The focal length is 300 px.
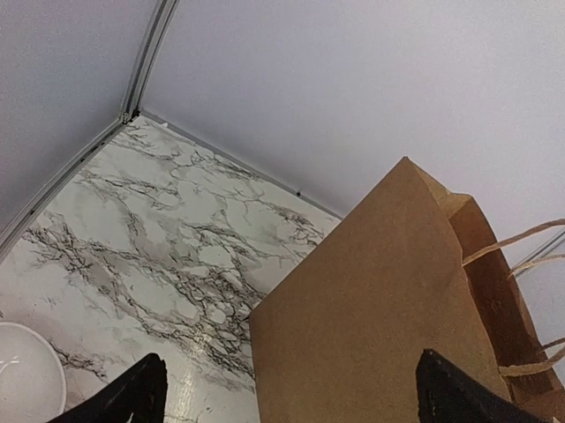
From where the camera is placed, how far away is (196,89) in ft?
1.82

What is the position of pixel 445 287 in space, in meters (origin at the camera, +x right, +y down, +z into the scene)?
(0.101, 0.045, 0.170)

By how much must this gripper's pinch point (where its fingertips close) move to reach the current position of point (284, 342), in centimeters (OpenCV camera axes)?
(-0.5, 8.6, 21.9)

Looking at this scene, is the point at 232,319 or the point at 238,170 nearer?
the point at 232,319

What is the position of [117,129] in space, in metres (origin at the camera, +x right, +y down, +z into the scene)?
(-0.352, -0.182, 0.531)

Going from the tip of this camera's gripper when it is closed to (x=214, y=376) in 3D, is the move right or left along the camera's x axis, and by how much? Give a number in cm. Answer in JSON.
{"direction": "left", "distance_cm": 9.1}

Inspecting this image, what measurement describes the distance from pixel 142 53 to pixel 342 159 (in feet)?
1.57

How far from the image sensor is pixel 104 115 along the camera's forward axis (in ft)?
1.62

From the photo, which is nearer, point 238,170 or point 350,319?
point 350,319

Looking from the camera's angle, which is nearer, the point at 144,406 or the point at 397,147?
the point at 144,406

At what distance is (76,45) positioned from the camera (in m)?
0.29

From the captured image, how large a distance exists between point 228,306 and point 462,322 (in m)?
0.32

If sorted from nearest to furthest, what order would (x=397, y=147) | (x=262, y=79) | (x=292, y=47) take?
(x=292, y=47)
(x=262, y=79)
(x=397, y=147)

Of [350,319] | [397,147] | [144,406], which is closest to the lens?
[144,406]

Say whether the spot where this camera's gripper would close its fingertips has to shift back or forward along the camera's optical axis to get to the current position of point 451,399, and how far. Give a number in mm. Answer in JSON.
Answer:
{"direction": "back", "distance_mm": 26}

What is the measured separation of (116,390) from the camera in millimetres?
65

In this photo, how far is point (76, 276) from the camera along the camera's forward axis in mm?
304

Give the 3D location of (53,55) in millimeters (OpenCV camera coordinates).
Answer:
(-293, -202, 255)

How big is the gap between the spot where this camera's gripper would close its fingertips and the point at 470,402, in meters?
0.06

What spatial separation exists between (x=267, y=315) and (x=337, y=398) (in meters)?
0.16

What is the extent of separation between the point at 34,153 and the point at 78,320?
0.25m

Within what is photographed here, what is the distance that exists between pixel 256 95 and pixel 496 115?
1.681ft

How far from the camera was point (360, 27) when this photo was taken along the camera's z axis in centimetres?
44.6

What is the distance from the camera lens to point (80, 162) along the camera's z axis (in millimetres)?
444

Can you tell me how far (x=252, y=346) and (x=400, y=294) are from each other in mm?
249

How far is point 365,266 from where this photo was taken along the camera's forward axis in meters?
0.23

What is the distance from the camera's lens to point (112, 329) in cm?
29.4
